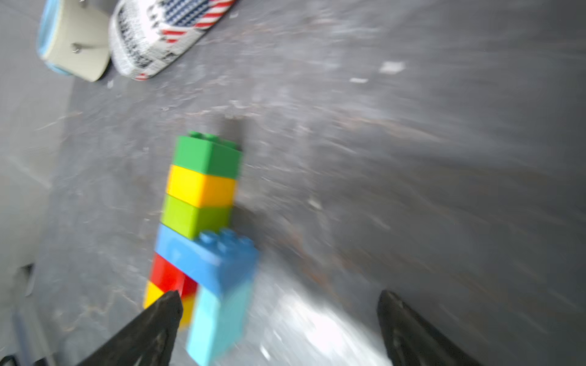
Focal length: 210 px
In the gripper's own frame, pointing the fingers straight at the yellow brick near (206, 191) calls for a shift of 1.9 inches left and 1.0 inches up.
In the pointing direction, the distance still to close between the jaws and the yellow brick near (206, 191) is 2.0 inches.
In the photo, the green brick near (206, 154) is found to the left of the gripper.
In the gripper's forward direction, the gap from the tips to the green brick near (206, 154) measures 2.3 inches.
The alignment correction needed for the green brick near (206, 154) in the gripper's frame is 1.9 inches left and 1.8 inches up.
